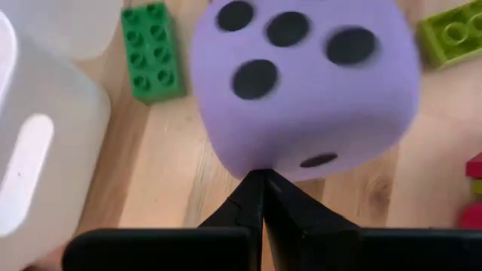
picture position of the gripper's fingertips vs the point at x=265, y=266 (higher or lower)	Higher
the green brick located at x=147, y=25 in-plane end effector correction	Left: 75 millimetres and up: 71 millimetres
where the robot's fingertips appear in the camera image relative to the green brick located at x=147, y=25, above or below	Below
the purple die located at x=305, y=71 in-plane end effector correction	Right: 13 millimetres and up: 48 millimetres
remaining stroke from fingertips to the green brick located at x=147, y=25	84 millimetres
